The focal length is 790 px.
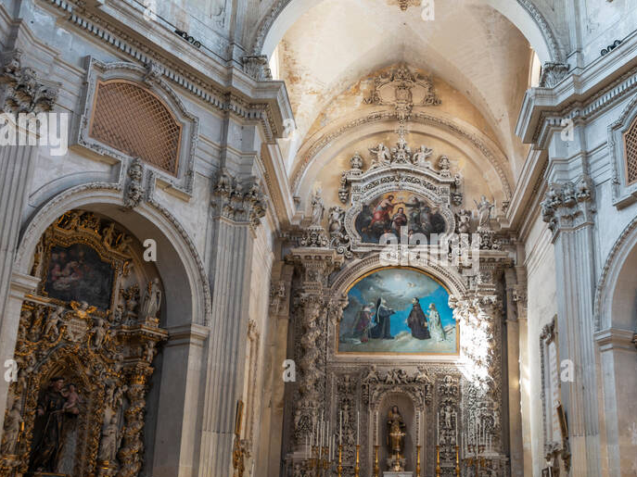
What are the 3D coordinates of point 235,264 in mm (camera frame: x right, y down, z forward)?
(-1656, 546, 16413)

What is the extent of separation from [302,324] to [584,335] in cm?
959

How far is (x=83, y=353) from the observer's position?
48.4 feet

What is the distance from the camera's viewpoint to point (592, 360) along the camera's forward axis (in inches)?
577

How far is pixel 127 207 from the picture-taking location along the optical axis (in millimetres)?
14778

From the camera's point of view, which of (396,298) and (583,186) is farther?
(396,298)

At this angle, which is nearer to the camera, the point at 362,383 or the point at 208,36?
the point at 208,36

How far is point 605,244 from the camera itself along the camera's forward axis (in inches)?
594

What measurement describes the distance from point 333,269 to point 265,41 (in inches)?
303

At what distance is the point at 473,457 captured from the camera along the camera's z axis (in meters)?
20.8

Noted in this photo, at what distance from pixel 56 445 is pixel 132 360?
200 centimetres

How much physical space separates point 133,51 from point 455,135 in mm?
12114

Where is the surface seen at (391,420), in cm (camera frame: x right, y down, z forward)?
(204, 508, 2169)

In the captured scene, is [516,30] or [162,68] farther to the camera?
[516,30]

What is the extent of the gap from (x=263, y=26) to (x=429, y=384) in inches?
414

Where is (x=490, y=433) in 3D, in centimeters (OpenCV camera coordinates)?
(472, 539, 2112)

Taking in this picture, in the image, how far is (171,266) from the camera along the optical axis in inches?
620

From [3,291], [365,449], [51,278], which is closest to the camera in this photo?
[3,291]

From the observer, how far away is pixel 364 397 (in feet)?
72.2

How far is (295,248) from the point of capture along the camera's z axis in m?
23.4

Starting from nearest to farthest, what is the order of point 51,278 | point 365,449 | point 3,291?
1. point 3,291
2. point 51,278
3. point 365,449

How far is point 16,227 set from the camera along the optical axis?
1288 cm

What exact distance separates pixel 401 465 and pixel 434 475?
1.02 m
